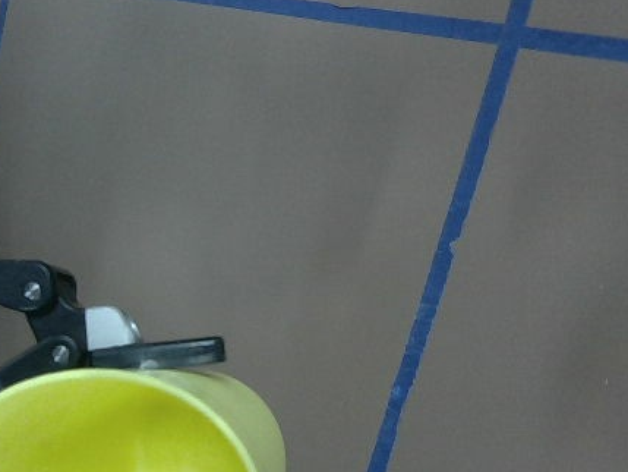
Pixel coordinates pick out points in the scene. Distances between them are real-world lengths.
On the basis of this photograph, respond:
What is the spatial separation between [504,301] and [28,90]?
0.383 m

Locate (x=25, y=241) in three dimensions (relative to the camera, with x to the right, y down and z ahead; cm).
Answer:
(-22.2, 0.4, 50.5)

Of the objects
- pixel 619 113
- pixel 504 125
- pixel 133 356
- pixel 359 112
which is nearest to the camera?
pixel 133 356

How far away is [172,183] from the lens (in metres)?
0.434

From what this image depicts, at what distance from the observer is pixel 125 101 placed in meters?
0.455

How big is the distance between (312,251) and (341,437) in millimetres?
104

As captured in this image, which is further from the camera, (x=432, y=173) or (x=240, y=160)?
(x=240, y=160)

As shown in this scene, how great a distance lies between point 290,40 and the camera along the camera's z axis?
39.2 cm

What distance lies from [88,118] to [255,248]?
0.171m

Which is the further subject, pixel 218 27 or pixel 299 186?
pixel 218 27

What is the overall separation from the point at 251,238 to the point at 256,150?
53 millimetres

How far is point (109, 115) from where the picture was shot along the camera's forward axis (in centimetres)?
46.2

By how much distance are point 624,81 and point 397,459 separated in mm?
212

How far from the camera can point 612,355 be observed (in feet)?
1.016

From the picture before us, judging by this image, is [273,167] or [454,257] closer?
[454,257]

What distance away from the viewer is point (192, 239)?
424mm

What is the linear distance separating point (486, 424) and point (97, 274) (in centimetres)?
27.8

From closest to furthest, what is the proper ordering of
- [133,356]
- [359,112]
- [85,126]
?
1. [133,356]
2. [359,112]
3. [85,126]

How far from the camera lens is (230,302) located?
0.410m

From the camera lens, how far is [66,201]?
48.2cm

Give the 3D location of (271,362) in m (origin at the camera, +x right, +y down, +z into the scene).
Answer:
(-0.025, 0.074, 0.395)

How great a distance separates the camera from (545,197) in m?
0.324

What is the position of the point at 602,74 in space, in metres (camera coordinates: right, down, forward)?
(0.128, -0.072, 0.314)
